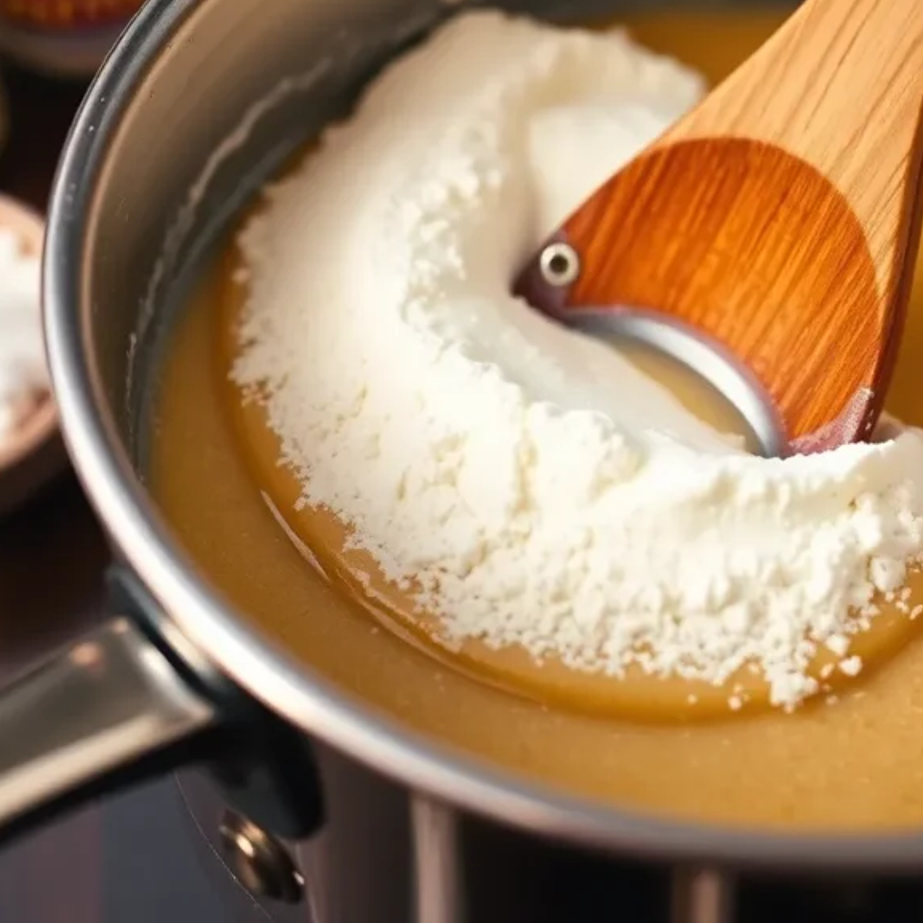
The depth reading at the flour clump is 42.8 cm.
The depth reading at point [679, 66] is 49.4 cm.
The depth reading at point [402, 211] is 44.8 cm.
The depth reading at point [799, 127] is 43.8 cm.
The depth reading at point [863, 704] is 41.5 cm.
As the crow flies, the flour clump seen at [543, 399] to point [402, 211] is 4.2 cm.
